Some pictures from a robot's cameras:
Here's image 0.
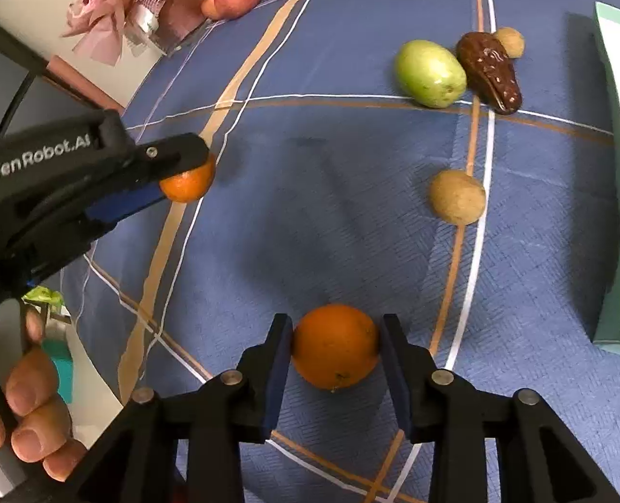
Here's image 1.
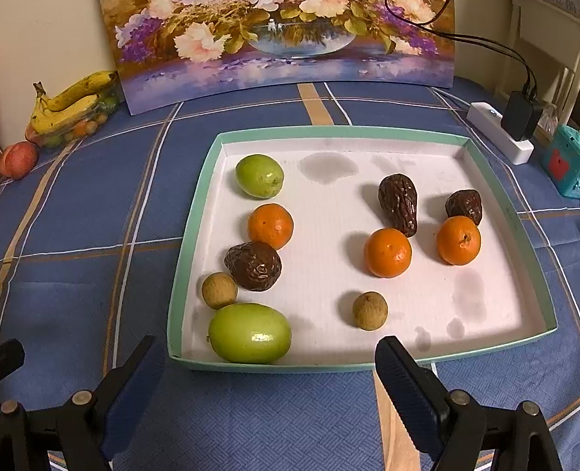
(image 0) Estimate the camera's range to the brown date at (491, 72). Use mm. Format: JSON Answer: {"answer_mm": 112}
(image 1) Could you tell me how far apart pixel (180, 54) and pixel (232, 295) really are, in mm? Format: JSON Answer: {"answer_mm": 394}
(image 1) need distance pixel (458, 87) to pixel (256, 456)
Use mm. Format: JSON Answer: {"answer_mm": 636}
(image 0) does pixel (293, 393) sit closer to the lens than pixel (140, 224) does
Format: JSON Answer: {"answer": true}
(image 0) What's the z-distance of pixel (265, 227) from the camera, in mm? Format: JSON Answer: {"answer_mm": 181}
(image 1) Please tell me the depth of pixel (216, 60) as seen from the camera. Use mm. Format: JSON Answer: {"answer_mm": 374}
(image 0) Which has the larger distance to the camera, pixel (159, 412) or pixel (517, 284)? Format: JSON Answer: {"answer": "pixel (517, 284)"}
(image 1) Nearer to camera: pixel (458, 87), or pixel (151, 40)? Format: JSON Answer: {"answer": "pixel (151, 40)"}
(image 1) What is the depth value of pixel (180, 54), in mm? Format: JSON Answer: {"answer_mm": 358}
